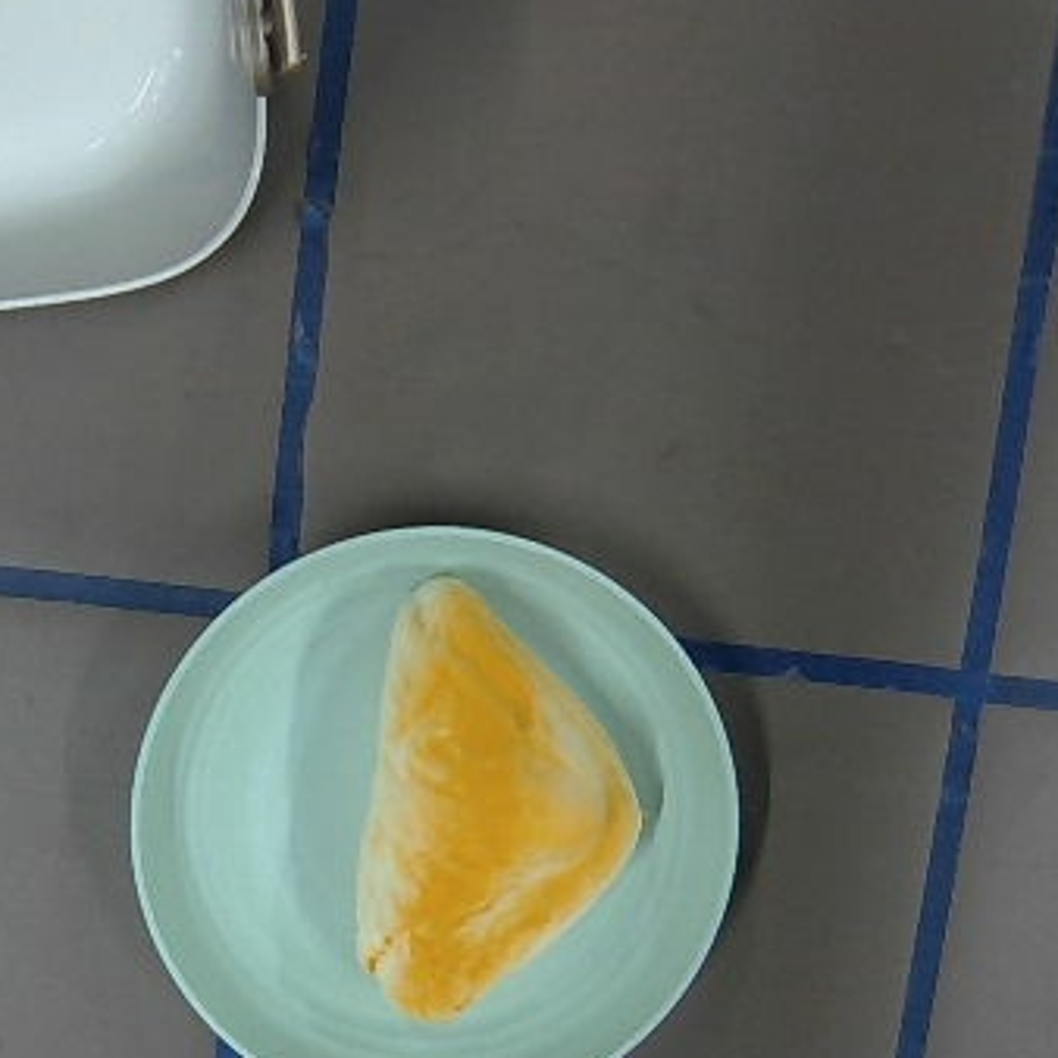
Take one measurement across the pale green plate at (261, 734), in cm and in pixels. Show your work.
True size ≈ 20.1 cm
Edges: (133, 824), (737, 824)
Apparent size = 737 − 133 = 604 px
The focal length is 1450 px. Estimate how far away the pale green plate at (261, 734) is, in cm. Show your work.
Depth = focal length × true size ÷ apparent size = 1450 × 20.1 ÷ 604 = 48.3 cm
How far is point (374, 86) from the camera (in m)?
0.471
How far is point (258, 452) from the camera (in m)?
0.484
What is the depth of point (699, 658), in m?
0.492
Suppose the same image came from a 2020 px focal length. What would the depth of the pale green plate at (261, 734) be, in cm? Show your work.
Depth = focal length × true size ÷ apparent size = 2020 × 20.1 ÷ 604 = 67.2 cm
